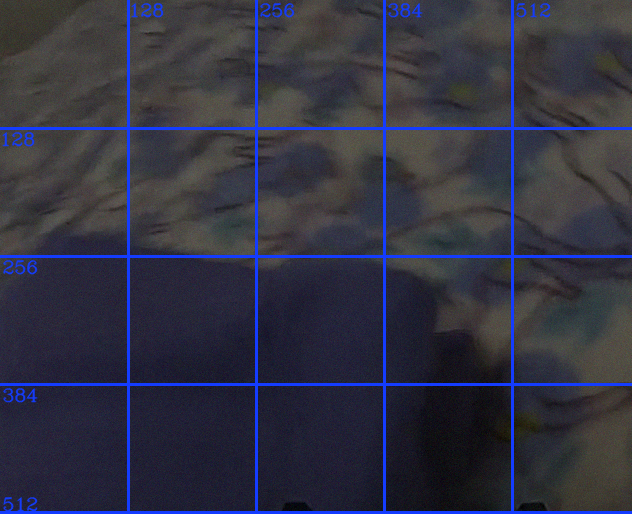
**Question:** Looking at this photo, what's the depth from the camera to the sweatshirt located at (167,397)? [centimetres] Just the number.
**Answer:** 15.4

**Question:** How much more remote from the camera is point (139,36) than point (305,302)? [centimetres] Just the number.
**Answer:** 45.5

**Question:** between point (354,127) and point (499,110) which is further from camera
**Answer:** point (354,127)

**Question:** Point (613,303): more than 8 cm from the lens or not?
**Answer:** yes

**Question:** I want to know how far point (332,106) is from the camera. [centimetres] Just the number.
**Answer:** 34.9

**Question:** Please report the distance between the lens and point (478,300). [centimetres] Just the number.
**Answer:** 23.2

